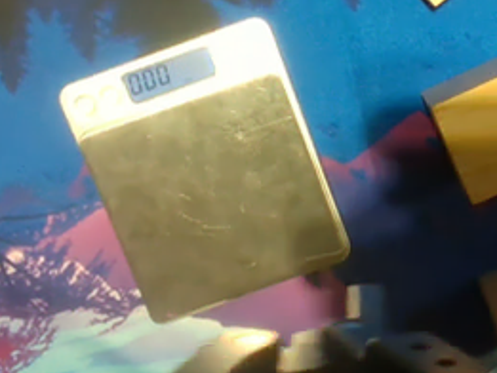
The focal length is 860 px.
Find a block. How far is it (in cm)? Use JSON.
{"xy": [492, 105], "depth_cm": 37.2}
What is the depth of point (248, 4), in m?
0.414
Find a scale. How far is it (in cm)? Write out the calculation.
Pixel: (187, 117)
Edge pixels: (161, 52), (248, 292)
Apparent size = √((248 − 161)² + (292 − 52)²) = 255 px
Real size ≈ 12.4 cm
Distance from the camera = focal length × real size / apparent size = 860 × 12.4 / 255 = 41.8 cm
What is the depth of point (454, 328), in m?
0.441
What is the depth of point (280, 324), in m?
0.437
